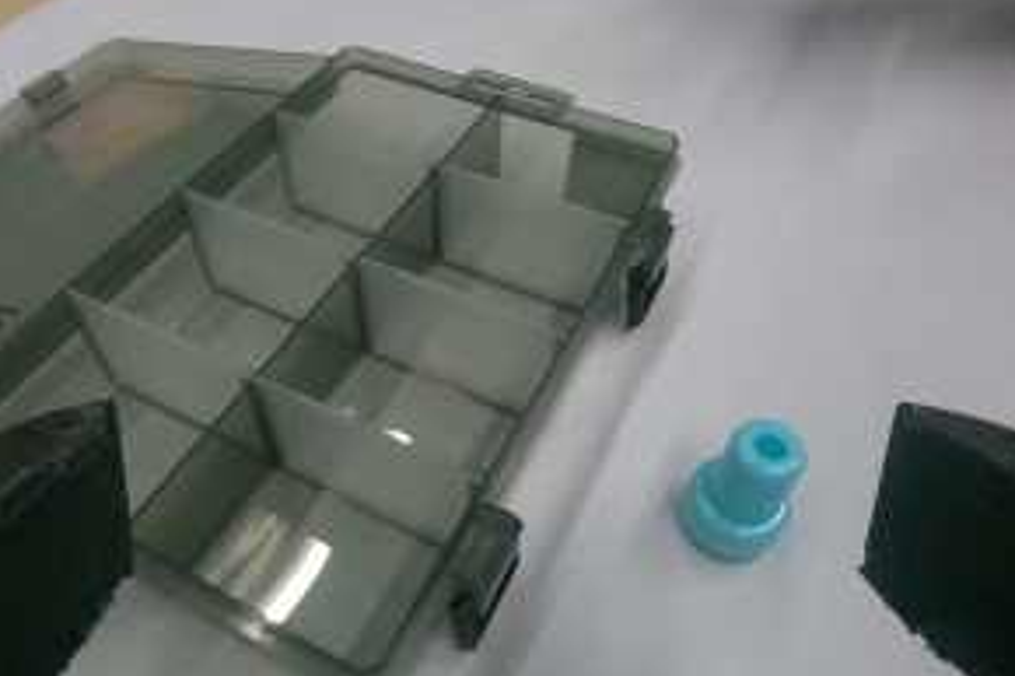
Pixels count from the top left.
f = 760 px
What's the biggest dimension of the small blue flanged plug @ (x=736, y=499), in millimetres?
About 38 mm.
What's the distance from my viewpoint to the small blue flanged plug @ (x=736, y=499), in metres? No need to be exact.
About 0.19 m.
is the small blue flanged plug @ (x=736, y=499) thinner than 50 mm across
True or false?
True.
